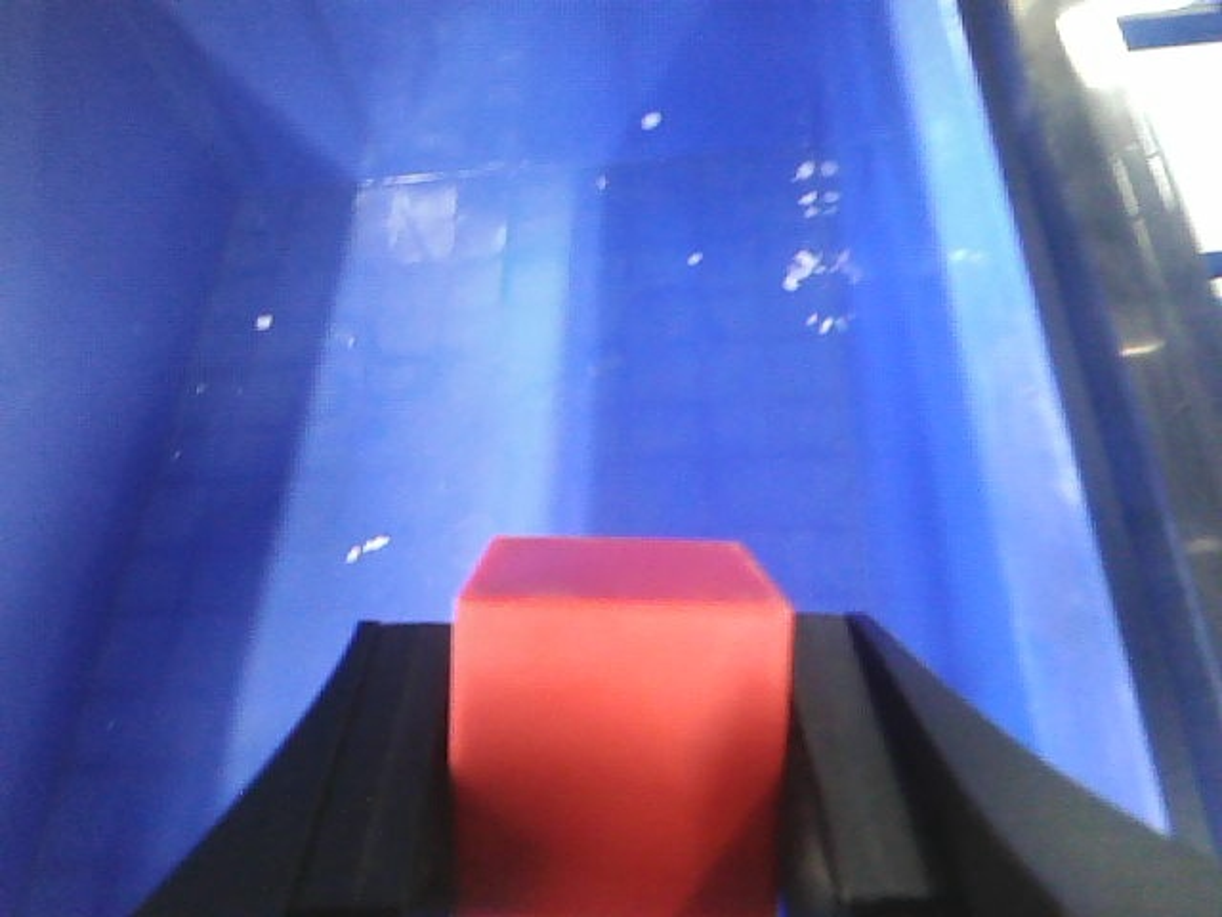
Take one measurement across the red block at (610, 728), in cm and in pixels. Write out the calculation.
Actual size ≈ 3.3 cm
Opposite edges: (452, 724), (786, 733)
Size in pixels = sqrt((786 - 452)^2 + (733 - 724)^2) = 334 px
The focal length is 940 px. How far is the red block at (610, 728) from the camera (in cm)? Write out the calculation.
Distance = focal length * actual size / size in pixels = 940 * 3.3 / 334 = 9.3 cm
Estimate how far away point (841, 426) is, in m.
0.397
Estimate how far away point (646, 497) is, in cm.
39.1
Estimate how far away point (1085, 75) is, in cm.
47.3
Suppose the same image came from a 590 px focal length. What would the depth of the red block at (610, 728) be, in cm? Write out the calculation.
Distance = focal length * actual size / size in pixels = 590 * 3.3 / 334 = 5.8 cm
